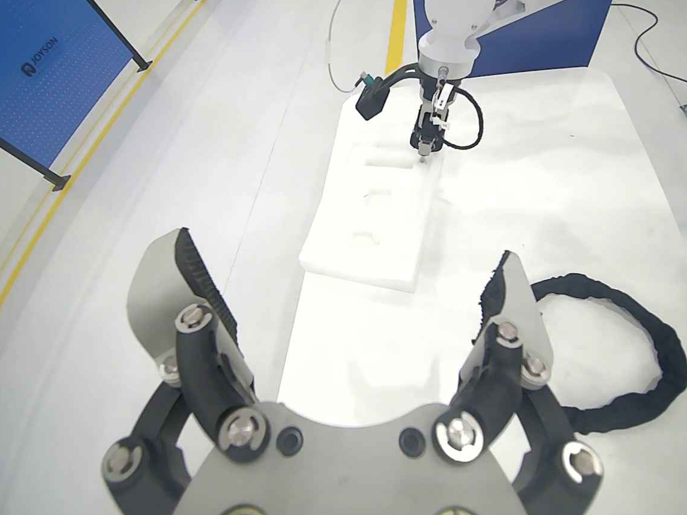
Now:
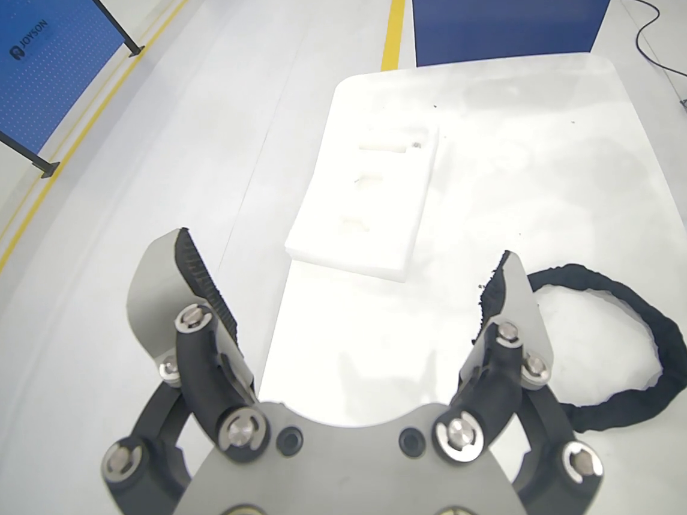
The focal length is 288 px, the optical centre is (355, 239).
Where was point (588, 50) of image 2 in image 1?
[586, 64]
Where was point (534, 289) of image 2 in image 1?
[538, 297]
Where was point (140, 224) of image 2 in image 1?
[151, 236]
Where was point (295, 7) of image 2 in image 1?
[299, 21]
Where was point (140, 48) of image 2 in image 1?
[147, 64]
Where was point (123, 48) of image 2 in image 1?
[131, 63]
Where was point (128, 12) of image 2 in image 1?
[135, 28]
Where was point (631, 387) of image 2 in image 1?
[632, 390]
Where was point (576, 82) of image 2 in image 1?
[575, 96]
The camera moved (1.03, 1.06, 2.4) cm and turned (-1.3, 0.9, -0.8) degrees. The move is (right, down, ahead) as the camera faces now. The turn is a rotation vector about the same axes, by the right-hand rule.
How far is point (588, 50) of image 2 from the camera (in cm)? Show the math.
Match in image 1: (586, 64)
Lens distortion: too large to triangulate
Depth by eye ≈ 62.5 cm
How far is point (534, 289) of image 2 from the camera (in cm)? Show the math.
Match in image 1: (538, 297)
Lens distortion: small
With the camera's turn undone = (538, 297) rotated by (1.3, -0.9, 0.8) degrees = (530, 292)
Shift in x = 530 − 534 = -4 px, too small to triangulate
Depth by eye ≈ 37.9 cm
